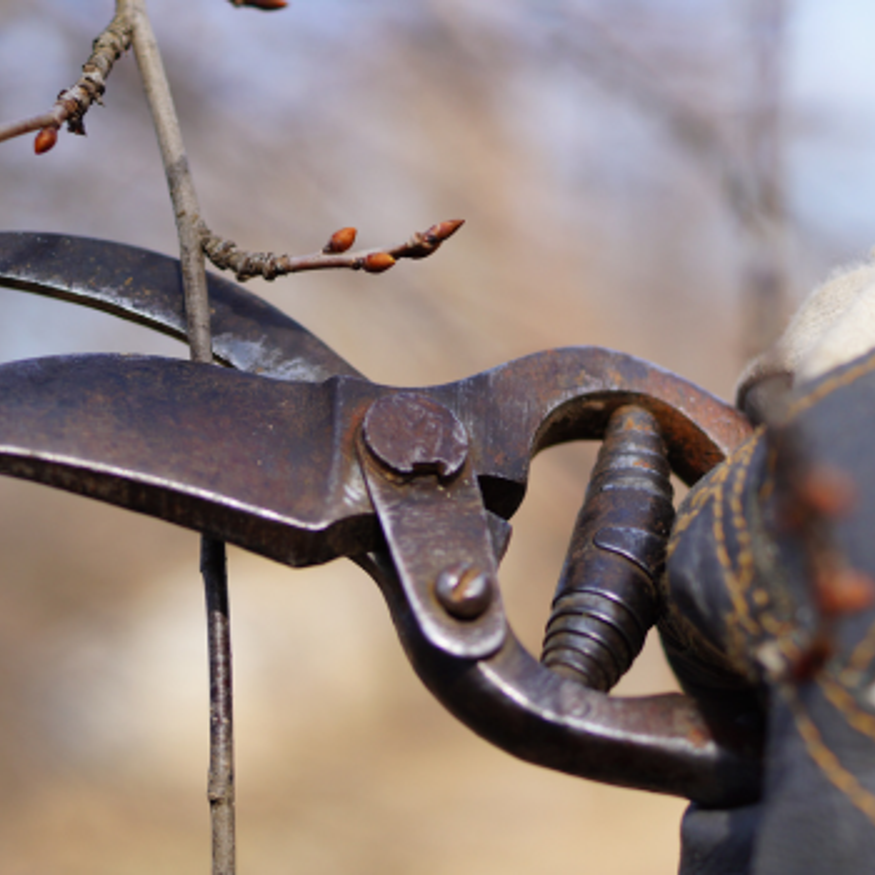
**What is the true 3D distance from the coiled spring at (x=613, y=556) to the metal bolt at (x=416, y=436) (millimeters)? No need to be exact. Tell me briefly.**
They're about 34 mm apart.

**The coiled spring width (millimeters)? No need to be exact. Tell me briefly.**
Looks like 13 mm.

**How wide does the hand have to open to take the metal bolt at (x=416, y=436) (millimeters)? No need to be exact. Tell me briefly.**
About 15 mm.

